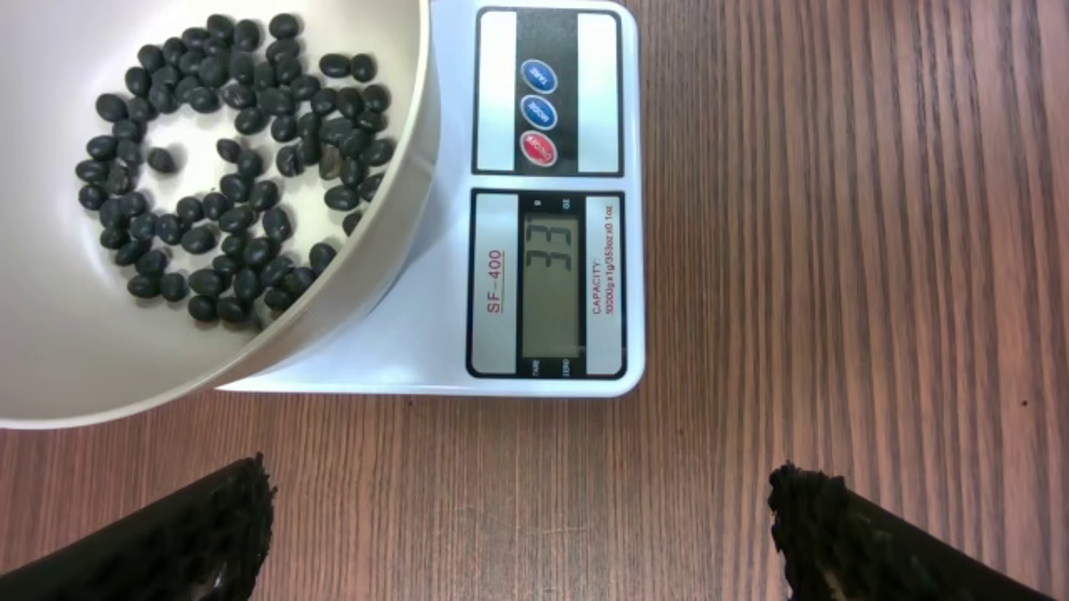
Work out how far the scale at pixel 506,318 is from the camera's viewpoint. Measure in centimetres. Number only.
19.1

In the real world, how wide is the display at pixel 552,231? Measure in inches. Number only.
0.8

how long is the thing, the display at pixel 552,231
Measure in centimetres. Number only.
5.2

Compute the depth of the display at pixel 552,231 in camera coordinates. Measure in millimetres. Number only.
196

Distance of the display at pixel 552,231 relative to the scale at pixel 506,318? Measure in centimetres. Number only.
3.5

